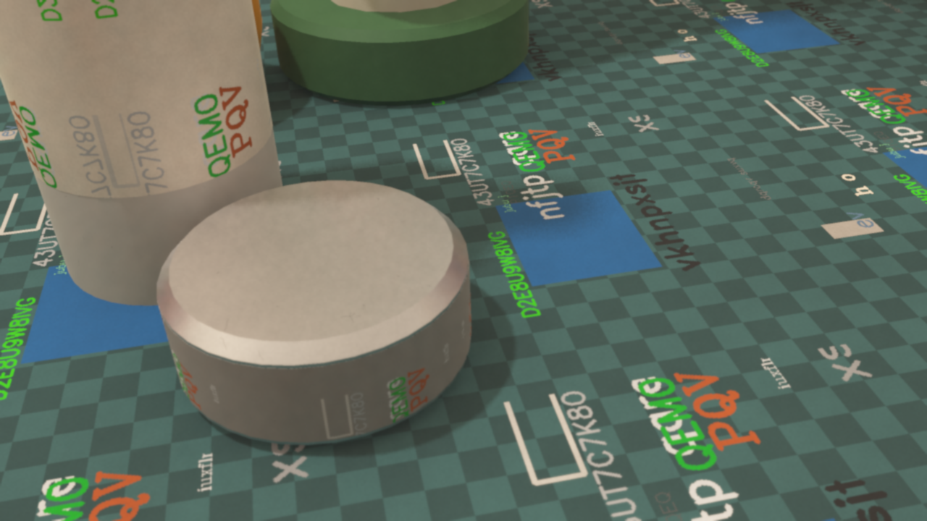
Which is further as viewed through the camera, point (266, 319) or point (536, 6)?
point (536, 6)

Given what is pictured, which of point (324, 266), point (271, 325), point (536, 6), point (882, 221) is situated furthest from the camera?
point (536, 6)

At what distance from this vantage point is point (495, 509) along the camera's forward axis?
0.22 m

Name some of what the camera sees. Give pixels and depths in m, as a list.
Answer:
- can [317, 311]: 0.225 m

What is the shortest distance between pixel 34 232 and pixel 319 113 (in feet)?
0.42

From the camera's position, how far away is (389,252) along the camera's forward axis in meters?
0.24

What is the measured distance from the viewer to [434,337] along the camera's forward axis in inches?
9.09

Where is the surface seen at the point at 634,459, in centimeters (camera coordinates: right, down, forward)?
(4.3, 5.0, 22.8)

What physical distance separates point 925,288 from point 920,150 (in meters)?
0.10

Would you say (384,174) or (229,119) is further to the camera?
(384,174)

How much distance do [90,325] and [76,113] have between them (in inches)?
2.70

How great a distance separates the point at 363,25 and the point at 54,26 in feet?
0.56

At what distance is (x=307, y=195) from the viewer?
27.1cm

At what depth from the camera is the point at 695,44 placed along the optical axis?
0.45 m

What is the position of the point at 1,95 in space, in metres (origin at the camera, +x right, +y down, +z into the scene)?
(-0.217, -0.078, 0.425)

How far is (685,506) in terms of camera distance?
0.22 m

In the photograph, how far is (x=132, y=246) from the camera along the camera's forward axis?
274mm

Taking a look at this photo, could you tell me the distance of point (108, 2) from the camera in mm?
232
